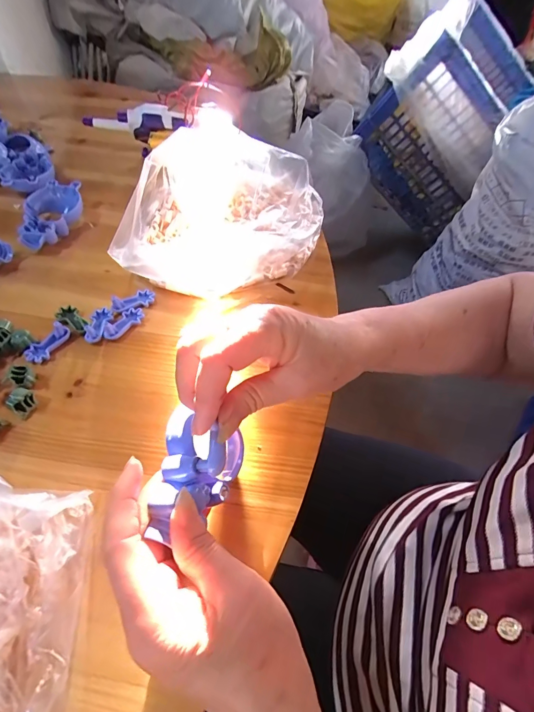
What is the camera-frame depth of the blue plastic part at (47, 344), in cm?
30.0
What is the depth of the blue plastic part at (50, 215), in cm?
40.2
